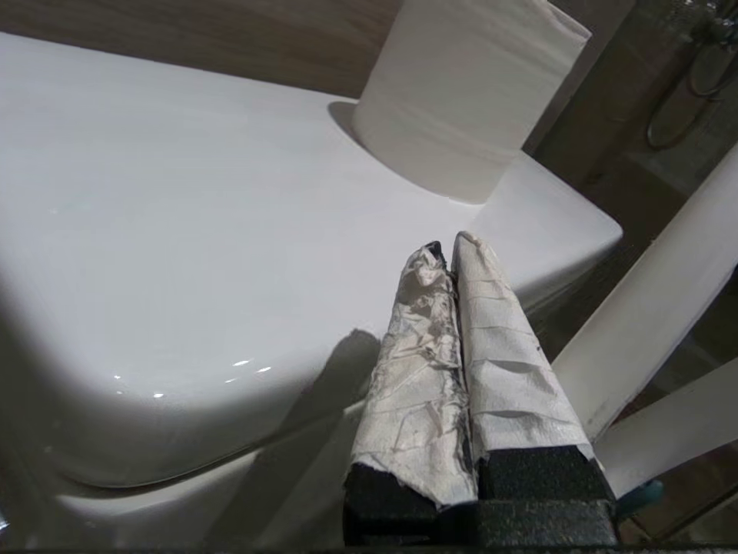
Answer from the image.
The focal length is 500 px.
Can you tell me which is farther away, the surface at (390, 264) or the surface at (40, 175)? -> the surface at (390, 264)
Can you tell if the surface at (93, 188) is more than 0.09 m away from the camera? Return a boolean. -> true
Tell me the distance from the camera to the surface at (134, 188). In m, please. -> around 0.188 m
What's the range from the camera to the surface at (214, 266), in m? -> around 0.170 m
